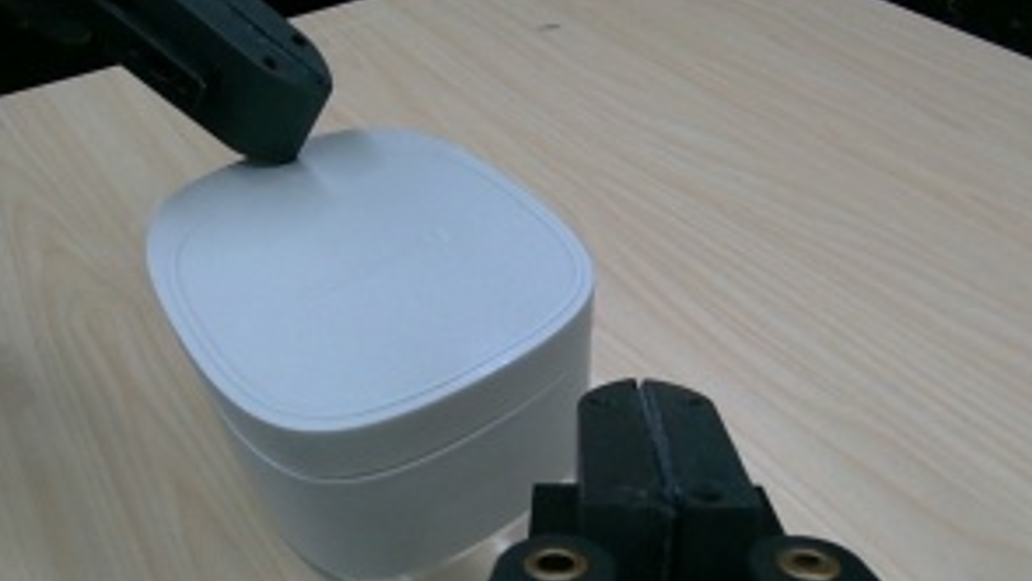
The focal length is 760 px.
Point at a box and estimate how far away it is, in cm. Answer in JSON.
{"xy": [376, 334], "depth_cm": 13.3}
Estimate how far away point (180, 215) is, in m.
0.155
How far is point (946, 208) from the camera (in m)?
0.360
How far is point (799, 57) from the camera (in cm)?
46.2
